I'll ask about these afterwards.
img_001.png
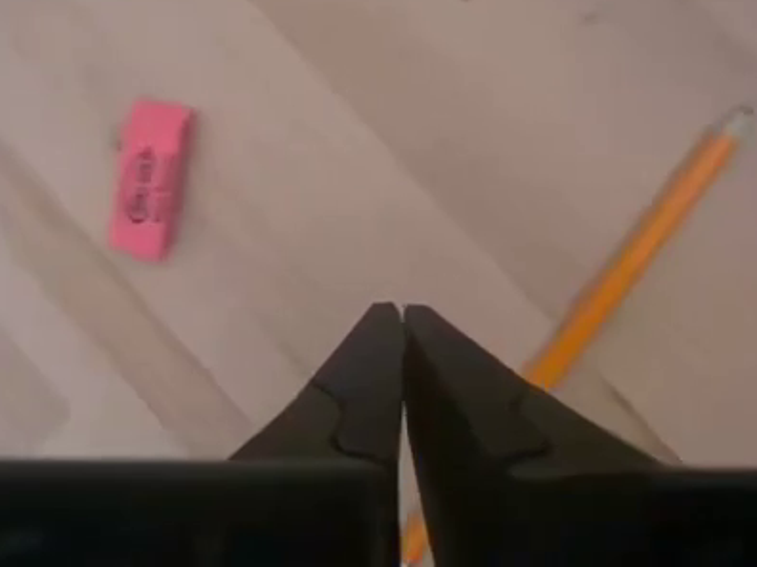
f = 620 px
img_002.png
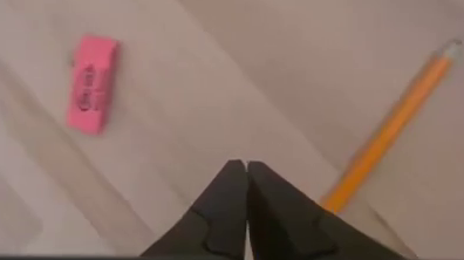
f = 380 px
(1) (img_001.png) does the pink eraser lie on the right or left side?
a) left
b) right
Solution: a) left
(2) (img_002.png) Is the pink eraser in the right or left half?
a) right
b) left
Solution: b) left
